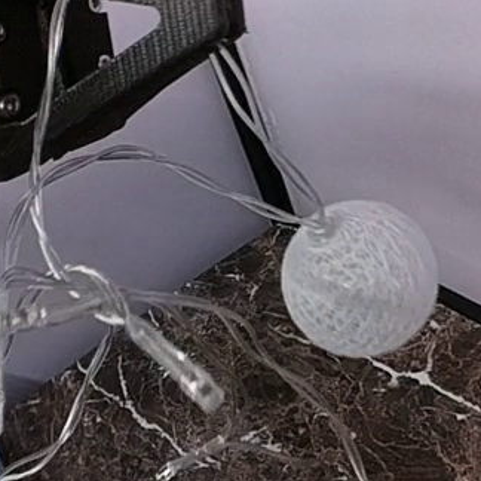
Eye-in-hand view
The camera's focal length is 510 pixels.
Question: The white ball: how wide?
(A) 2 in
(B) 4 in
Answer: (A)

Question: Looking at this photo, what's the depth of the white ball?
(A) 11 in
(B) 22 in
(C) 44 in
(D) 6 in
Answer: (D)

